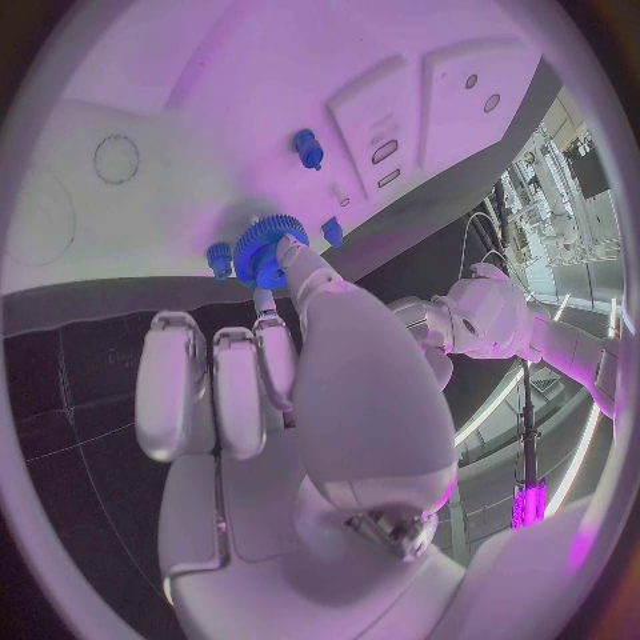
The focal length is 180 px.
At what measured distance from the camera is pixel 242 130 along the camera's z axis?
68 mm

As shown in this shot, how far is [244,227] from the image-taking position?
140 mm

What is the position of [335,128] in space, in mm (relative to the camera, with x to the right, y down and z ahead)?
(13, -99, 90)

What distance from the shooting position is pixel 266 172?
102 millimetres

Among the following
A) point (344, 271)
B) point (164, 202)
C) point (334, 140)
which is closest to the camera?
point (164, 202)

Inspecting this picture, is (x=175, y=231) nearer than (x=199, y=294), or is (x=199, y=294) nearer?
(x=175, y=231)

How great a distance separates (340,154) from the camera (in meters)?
0.112

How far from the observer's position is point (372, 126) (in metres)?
0.088

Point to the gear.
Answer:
(271, 252)

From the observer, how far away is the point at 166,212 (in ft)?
0.270

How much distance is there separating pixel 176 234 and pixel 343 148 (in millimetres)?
131

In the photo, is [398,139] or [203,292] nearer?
[398,139]

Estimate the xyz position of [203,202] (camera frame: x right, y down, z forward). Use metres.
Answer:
(-0.073, -0.062, 0.095)

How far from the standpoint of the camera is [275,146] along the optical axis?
0.285ft

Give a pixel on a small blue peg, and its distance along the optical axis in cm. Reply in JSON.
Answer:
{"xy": [310, 146], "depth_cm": 8.6}

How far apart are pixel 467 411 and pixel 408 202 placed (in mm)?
1361

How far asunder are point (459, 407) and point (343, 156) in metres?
1.414

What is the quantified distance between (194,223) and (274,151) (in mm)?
69

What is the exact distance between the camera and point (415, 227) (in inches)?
14.31
